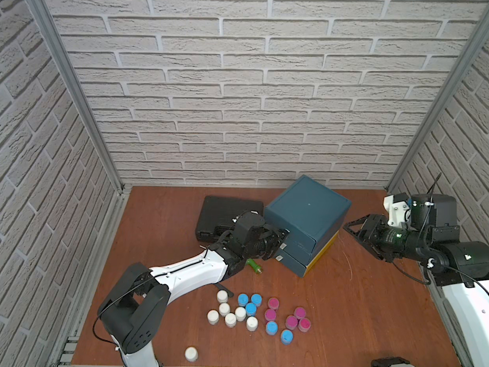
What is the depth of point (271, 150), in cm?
112.7
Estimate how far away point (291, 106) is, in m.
0.989
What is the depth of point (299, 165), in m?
1.178
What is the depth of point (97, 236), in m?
1.109
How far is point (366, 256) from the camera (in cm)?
102.4
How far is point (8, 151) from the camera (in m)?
0.665
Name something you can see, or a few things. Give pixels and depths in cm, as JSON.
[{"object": "black plastic tool case", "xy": [211, 210], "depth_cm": 108.8}]
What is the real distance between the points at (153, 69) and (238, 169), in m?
0.487
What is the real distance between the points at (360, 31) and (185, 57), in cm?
50.8
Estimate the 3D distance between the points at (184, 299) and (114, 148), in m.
0.654
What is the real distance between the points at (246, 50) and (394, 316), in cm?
92.9
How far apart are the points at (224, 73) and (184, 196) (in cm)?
51.5
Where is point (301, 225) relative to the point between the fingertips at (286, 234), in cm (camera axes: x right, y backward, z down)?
4.0, 1.8, -2.9
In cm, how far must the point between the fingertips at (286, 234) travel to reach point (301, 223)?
5.4
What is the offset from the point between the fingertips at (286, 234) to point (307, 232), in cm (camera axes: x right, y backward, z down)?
5.2, 4.2, -1.0
